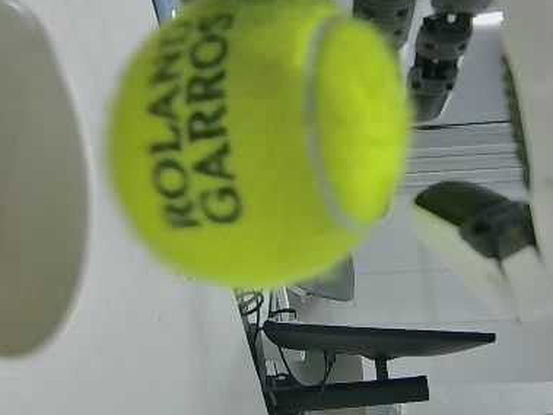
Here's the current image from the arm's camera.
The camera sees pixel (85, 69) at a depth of 17.0 in.
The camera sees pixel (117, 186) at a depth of 4.5 in.
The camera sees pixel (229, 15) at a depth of 4.1 in.
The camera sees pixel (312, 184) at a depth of 4.2 in.
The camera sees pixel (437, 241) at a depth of 5.2 in.
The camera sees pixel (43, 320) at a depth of 7.6 in.
